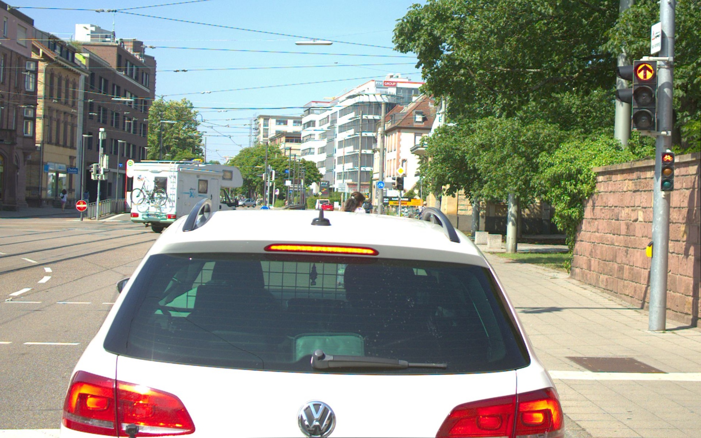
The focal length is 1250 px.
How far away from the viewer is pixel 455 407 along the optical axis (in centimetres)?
368

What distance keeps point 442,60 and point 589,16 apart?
14.4 feet

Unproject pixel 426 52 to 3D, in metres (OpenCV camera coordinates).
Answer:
(1.72, -3.55, 27.50)

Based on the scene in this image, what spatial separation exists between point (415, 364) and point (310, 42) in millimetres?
54803

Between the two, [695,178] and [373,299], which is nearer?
[373,299]

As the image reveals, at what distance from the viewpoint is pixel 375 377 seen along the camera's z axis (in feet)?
12.0

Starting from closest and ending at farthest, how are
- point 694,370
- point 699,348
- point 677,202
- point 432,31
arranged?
1. point 694,370
2. point 699,348
3. point 677,202
4. point 432,31

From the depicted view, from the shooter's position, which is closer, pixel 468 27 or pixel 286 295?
pixel 286 295

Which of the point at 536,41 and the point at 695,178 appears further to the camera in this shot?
the point at 536,41

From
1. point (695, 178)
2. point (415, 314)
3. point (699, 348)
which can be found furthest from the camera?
point (695, 178)

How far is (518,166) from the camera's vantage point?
38580mm

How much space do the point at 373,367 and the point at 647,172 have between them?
15.4m

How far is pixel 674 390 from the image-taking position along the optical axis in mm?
9910

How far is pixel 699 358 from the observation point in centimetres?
1212

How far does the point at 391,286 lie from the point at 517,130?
1386 inches

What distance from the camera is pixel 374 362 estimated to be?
12.4 ft

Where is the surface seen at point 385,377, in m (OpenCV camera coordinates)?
(0.11, 0.48, 3.67)

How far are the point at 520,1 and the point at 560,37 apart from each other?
88.2 inches

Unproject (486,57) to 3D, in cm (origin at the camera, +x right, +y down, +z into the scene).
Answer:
(282, -318, 2554)

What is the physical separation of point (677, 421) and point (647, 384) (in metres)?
1.89

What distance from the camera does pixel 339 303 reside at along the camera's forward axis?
3.78 m

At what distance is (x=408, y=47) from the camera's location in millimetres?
27819

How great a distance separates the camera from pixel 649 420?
8407 millimetres
